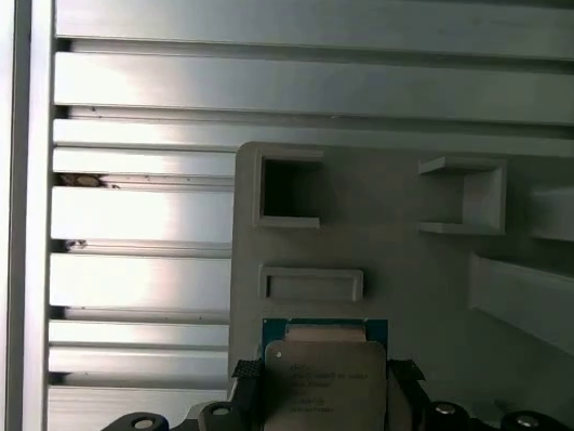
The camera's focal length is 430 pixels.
* **depth reading for the surface at (485,356) (centimetres):** 25
* **estimated 3D distance, the surface at (563,397) to the surface at (390,40) (centimetres):** 24
* **the surface at (563,397) distance to camera (centimetres):** 25
* **line length the surface at (411,246) to the surface at (317,130) (centimetres):** 9
* **spatial distance the surface at (18,327) to the surface at (485,356) (centimetres):** 28
* **sensor-to-surface at (411,246) distance (centimetres):** 25
